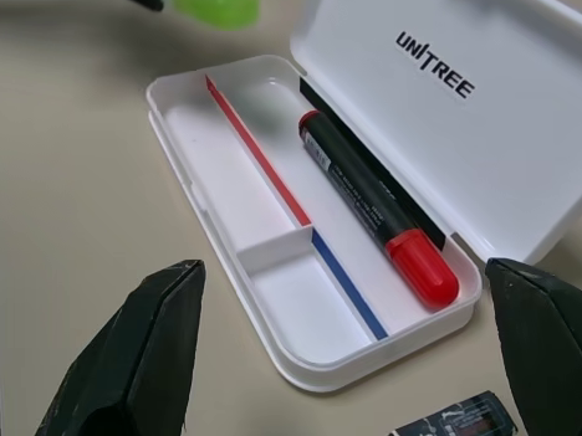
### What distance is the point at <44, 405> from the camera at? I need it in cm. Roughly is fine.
16

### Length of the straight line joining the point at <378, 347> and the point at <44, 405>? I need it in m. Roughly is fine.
0.12

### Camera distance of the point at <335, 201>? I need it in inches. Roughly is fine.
9

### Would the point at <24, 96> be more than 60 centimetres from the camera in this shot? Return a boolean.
False

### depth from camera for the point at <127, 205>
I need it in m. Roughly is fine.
0.23

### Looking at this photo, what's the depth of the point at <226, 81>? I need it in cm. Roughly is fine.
29

